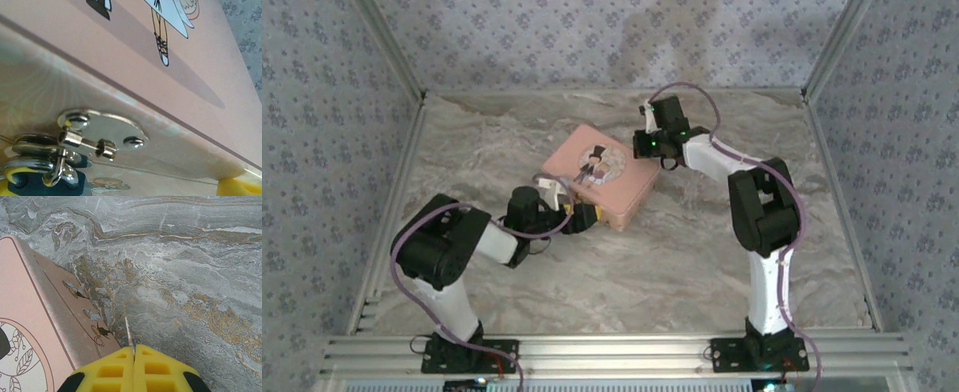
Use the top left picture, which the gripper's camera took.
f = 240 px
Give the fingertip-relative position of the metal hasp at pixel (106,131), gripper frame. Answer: Left by 0.5 cm; up by 3.9 cm; back by 1.8 cm
